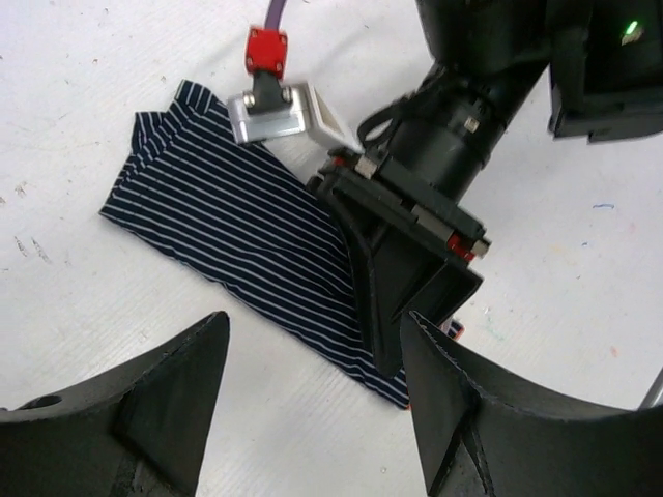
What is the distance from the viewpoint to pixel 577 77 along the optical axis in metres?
0.187

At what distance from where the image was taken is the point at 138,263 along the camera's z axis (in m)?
0.267

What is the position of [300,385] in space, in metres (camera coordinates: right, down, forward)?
(-0.026, 0.093, 0.280)

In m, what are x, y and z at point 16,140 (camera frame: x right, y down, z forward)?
(-0.211, -0.073, 0.261)

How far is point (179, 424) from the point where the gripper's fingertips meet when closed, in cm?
6.1

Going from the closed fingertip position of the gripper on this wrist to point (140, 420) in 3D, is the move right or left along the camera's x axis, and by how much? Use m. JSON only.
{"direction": "left", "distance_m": 0.031}

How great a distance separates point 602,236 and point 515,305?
4.62 inches

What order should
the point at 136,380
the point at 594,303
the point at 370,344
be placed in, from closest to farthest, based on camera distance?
the point at 136,380 → the point at 370,344 → the point at 594,303

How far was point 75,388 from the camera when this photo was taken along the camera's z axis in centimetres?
8.0

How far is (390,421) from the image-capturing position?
291 millimetres

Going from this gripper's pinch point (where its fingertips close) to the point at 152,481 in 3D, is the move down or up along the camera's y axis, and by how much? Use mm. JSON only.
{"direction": "down", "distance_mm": 25}

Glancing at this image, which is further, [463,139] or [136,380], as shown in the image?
[463,139]

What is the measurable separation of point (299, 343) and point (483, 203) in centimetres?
19.1

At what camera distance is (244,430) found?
0.267 m

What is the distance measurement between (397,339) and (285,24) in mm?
261

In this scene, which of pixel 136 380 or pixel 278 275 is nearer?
pixel 136 380

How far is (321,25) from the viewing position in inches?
12.99

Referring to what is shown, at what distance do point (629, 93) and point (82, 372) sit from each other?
33.7 cm

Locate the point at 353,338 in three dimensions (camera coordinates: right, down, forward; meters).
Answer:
(0.011, 0.062, 0.290)

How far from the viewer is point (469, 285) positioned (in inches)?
8.69

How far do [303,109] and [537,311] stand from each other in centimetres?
25.9

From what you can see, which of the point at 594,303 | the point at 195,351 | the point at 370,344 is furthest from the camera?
the point at 594,303

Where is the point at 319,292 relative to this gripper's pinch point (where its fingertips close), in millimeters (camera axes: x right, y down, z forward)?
(-5, 5, 141)

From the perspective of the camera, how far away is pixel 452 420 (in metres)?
0.089

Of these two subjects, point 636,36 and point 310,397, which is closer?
point 636,36

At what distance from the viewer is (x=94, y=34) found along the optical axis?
0.284 meters

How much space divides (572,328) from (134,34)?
1.372ft
